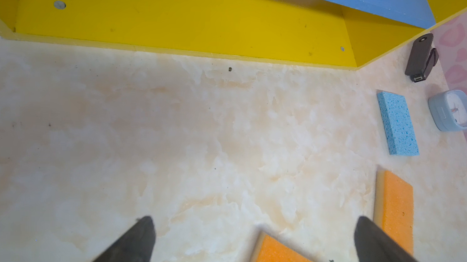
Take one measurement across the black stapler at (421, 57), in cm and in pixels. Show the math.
Physical size ~ 7.3 cm
Edge pixels: (409, 54), (437, 61)
Size in the image = sqrt((437 - 409)**2 + (61 - 54)**2) = 29 px
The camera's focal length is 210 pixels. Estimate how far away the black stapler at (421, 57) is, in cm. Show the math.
Distance = focal length * physical size / size in the image = 210 * 7.3 / 29 = 52.9 cm
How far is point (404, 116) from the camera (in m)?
0.435
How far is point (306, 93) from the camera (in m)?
0.354
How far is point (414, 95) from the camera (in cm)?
50.7
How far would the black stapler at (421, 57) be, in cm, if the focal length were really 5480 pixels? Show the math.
Distance = focal length * physical size / size in the image = 5480 * 7.3 / 29 = 1379.4 cm
